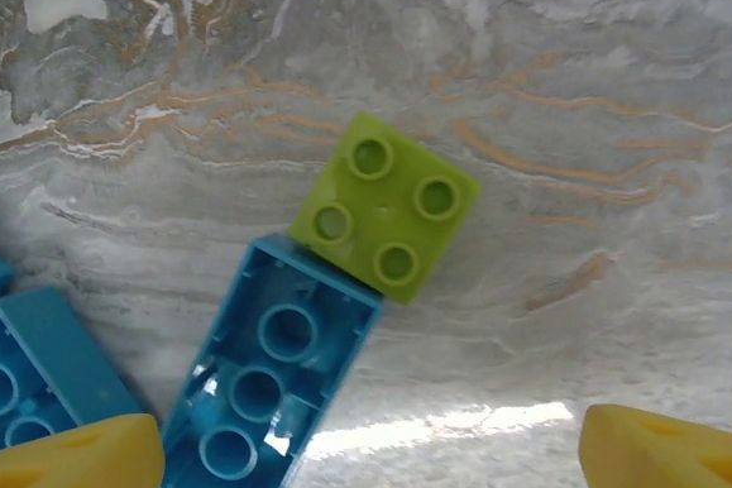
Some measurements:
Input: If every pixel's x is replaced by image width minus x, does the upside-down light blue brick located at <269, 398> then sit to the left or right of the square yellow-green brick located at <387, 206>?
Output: right
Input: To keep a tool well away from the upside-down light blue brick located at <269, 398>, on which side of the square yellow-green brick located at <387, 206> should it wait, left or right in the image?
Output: right
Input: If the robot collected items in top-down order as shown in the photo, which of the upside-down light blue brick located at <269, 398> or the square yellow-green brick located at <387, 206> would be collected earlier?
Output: the square yellow-green brick
